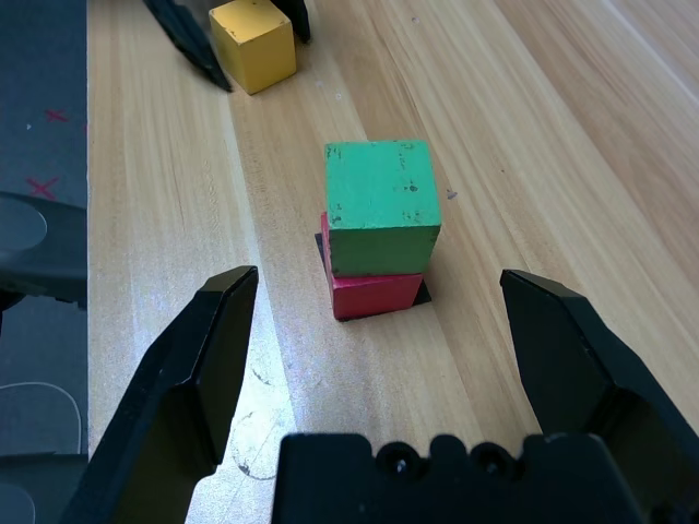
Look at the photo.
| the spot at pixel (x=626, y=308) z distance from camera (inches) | 8.7 |
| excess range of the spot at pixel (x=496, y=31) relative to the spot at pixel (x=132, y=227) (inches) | 3.6 |
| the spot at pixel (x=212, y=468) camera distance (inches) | 3.6 |
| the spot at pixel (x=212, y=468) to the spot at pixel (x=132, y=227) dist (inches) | 7.5 |
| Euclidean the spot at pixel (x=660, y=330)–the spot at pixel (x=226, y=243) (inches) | 9.1 |
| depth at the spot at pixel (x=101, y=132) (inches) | 11.0 |
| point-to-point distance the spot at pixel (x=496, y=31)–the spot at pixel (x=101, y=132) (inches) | 11.9 |
